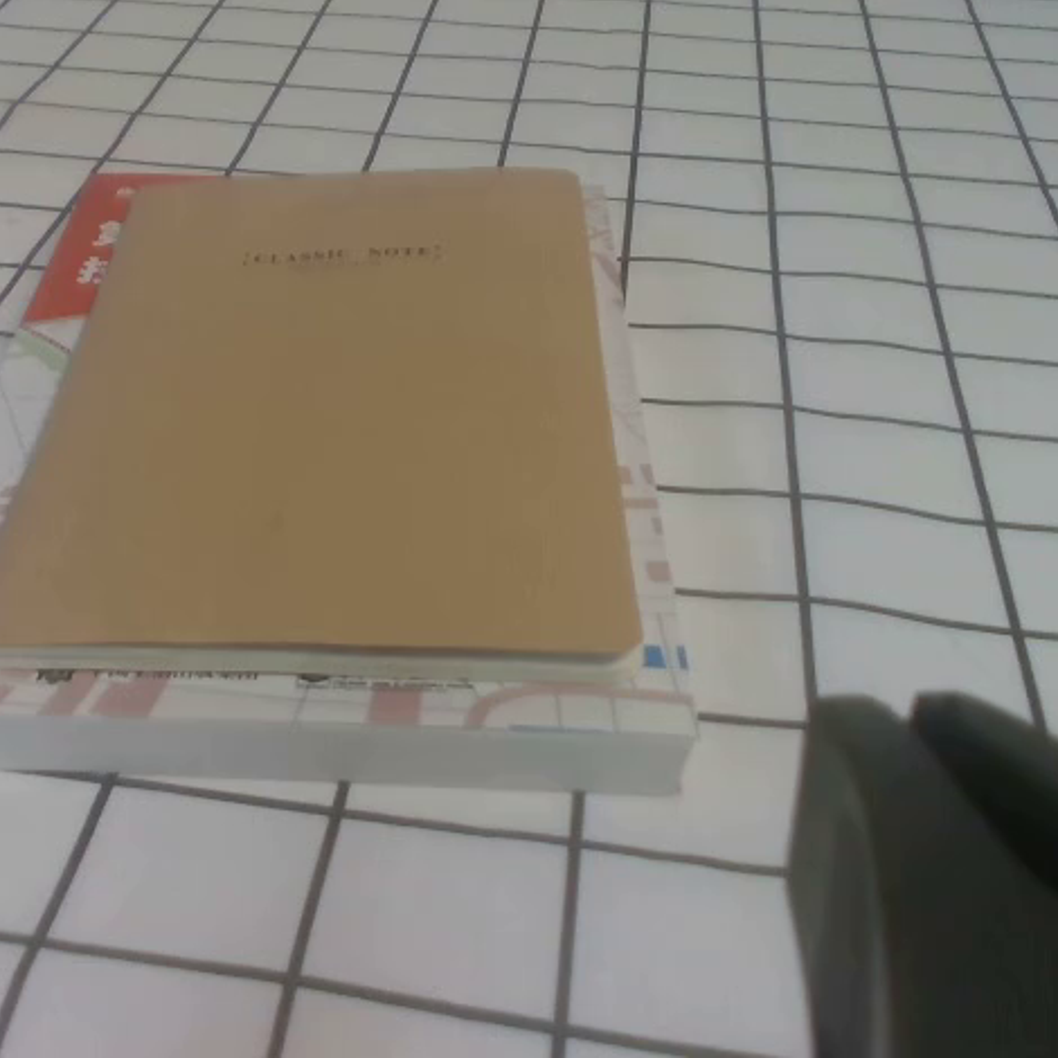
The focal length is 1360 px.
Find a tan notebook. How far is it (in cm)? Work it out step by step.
Location: (323, 451)
Edge pixels: (48, 425), (611, 425)
Apparent span = 611 − 48 = 563 px
Physical span ≈ 14.3 cm
Depth = focal length × physical span ÷ apparent span = 1360 × 14.3 ÷ 563 = 34.5 cm
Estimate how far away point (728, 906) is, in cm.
26.4
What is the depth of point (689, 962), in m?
0.255
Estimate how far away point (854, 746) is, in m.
0.104
